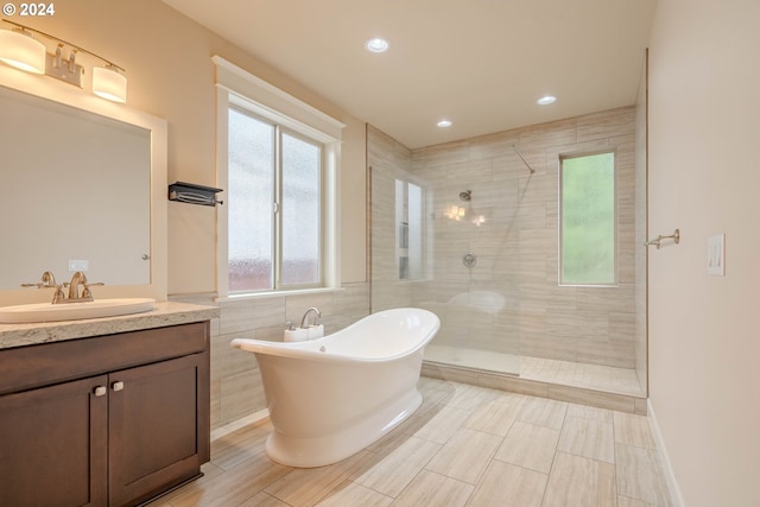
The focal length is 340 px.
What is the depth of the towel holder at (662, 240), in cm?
163.0
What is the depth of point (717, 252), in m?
1.09
